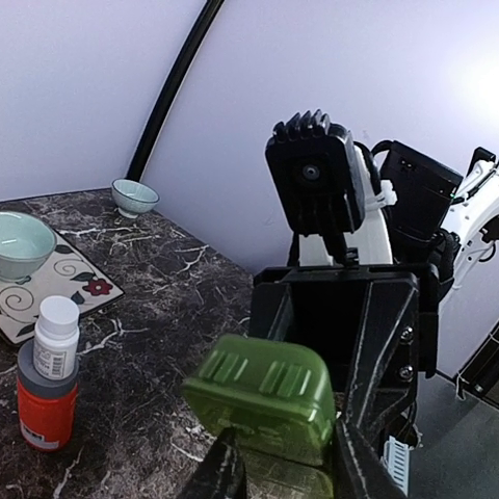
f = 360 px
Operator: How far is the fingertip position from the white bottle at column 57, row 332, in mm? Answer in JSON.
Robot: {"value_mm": 182}
